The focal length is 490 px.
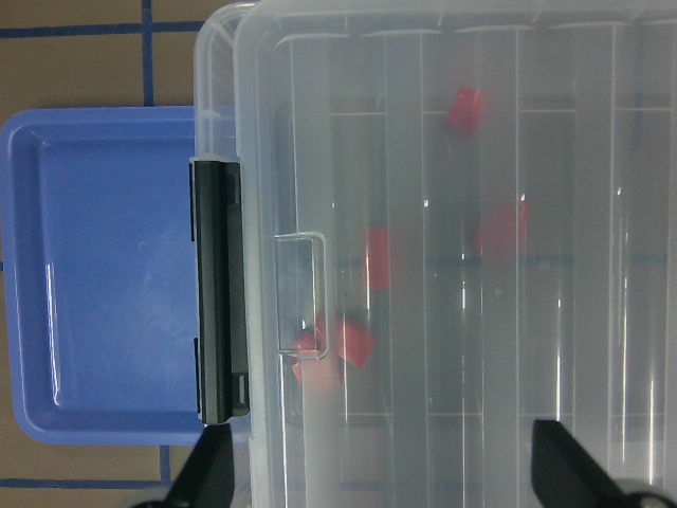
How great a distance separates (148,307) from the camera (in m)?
0.506

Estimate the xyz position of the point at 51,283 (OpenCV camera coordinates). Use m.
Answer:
(-0.300, 0.028, 0.507)

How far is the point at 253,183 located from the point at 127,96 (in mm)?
246

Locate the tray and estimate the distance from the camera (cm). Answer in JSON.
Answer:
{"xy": [105, 275], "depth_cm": 50.5}

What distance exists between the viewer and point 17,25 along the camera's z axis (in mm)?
489

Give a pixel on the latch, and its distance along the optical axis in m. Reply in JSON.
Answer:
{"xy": [216, 286], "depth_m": 0.328}

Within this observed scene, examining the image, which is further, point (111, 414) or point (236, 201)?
point (111, 414)

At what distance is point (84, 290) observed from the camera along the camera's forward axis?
0.507 meters

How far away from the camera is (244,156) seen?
13.15 inches

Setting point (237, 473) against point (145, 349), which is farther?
point (145, 349)

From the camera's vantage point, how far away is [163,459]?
518 millimetres

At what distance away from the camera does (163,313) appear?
505 millimetres

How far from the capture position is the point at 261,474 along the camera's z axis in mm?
346

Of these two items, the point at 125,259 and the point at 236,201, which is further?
the point at 125,259

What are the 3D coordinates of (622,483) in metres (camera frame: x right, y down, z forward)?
(0.239, 0.193, 0.416)

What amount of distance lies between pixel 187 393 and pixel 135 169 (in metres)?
0.235

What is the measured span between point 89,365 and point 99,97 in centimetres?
27.5

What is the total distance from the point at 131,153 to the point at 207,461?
43.9cm

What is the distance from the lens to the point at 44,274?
0.505m
